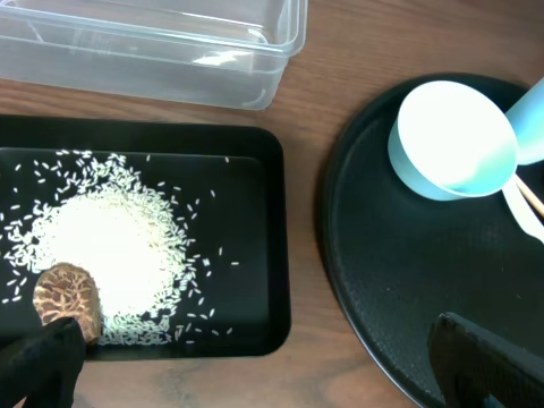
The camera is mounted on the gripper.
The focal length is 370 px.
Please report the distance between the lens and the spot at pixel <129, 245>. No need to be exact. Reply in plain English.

Around 30 centimeters.

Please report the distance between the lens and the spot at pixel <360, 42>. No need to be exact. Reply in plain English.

Around 43 centimeters.

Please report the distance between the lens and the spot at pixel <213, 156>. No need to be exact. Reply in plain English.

Around 34 centimeters.

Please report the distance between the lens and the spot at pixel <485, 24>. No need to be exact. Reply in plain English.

Around 48 centimeters.

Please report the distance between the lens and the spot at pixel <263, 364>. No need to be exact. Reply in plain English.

Around 30 centimeters.

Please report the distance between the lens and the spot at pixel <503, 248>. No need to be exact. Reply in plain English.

Around 36 centimeters.

